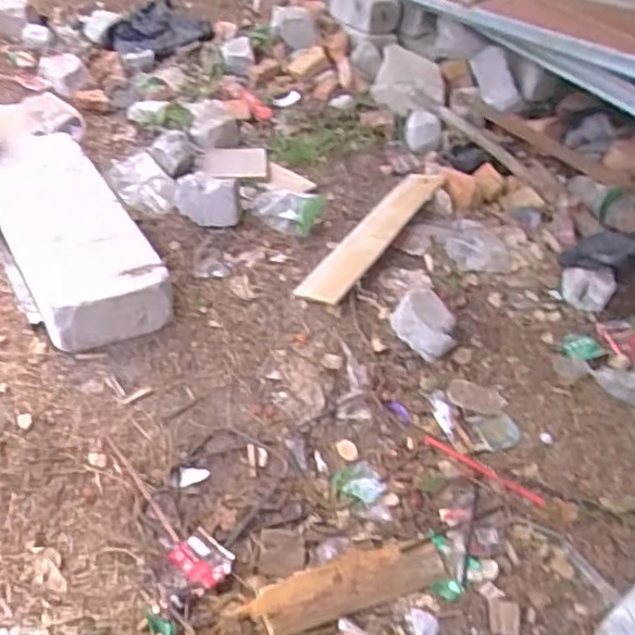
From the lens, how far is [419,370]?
113.5 centimetres

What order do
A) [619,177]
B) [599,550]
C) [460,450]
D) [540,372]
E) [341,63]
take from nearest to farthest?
[599,550] < [460,450] < [540,372] < [619,177] < [341,63]

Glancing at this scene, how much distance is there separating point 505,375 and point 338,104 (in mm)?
929

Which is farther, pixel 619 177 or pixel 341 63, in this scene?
pixel 341 63

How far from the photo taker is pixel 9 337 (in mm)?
1086

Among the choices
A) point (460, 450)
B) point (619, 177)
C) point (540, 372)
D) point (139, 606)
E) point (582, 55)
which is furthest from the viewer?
point (619, 177)

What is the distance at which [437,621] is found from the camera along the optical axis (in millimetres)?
826

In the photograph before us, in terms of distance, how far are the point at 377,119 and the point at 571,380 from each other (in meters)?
0.871

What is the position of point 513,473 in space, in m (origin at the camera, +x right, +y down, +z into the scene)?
(0.291, 0.232, 0.997)

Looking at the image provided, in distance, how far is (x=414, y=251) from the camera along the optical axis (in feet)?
4.468

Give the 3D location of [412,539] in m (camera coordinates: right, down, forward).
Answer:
(0.127, 0.296, 0.894)

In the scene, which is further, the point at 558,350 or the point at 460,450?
the point at 558,350

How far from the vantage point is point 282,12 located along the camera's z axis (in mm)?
1937

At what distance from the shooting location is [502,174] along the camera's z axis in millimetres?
1516

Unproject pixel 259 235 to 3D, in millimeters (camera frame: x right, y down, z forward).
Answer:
(-119, -169, 1380)

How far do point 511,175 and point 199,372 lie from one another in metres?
0.864

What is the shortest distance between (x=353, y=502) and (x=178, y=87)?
1399 mm

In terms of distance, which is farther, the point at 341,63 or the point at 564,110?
the point at 341,63

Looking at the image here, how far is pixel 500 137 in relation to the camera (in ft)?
5.343

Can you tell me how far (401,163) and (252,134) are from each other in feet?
1.234

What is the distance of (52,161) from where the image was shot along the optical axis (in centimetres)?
134.2

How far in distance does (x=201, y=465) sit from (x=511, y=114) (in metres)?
1.208

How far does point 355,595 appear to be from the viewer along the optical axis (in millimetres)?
830
